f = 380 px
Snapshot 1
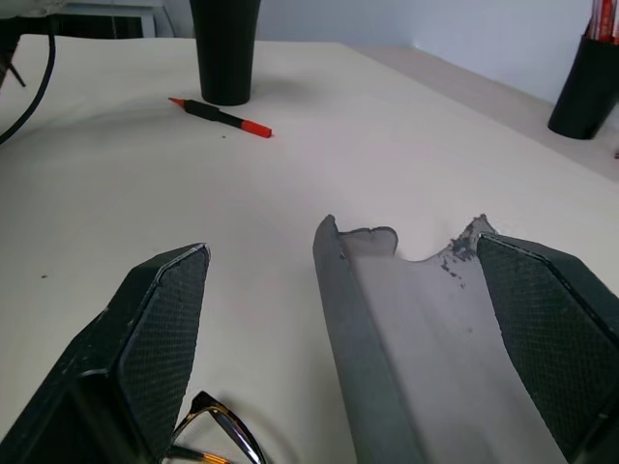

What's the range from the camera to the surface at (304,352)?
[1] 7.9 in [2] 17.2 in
1

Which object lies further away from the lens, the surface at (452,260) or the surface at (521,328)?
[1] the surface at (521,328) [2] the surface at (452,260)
2

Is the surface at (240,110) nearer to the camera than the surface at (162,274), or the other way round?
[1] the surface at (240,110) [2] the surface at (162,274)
2

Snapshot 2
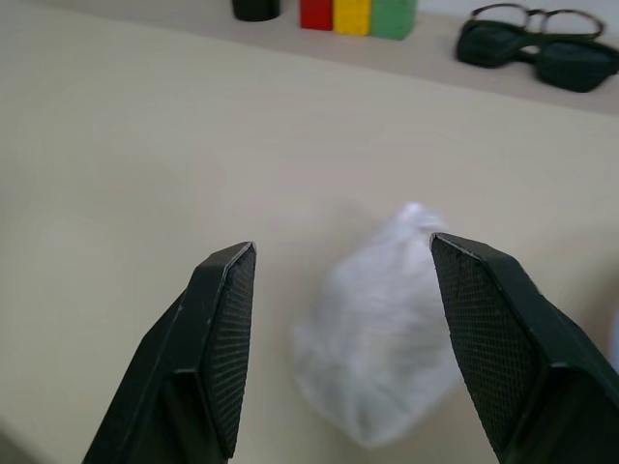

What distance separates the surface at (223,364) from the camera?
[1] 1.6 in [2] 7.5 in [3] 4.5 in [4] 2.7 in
4

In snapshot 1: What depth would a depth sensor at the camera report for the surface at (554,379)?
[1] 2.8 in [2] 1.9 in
1

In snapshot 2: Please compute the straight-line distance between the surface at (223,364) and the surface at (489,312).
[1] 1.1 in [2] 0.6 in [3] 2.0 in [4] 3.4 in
3

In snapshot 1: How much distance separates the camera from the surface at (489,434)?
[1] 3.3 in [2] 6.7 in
2

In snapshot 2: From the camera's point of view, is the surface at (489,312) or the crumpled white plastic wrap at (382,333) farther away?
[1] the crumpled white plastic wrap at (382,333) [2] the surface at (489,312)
1

